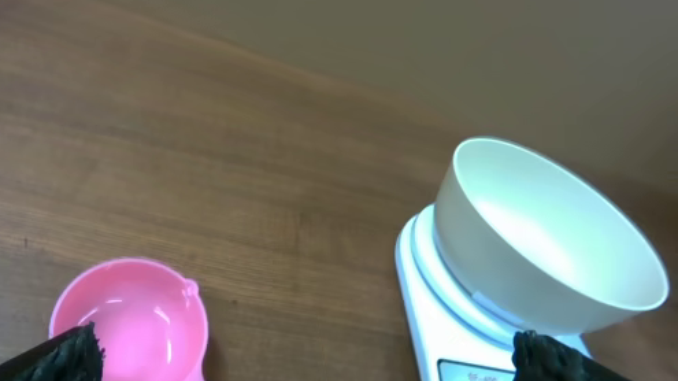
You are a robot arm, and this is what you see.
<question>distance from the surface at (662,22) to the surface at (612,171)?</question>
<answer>24.6 centimeters.</answer>
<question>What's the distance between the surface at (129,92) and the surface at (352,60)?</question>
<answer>29.5 centimeters.</answer>
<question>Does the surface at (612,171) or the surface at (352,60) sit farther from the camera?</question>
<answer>The surface at (612,171).</answer>
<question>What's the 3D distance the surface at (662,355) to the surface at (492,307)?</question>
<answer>24.8 centimeters.</answer>
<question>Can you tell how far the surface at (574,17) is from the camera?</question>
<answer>57.3 centimeters.</answer>
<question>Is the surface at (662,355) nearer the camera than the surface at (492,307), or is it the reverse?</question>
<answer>The surface at (492,307).</answer>
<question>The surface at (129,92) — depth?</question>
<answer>40.9 centimeters.</answer>
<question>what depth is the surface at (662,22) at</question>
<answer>58.4 centimeters.</answer>
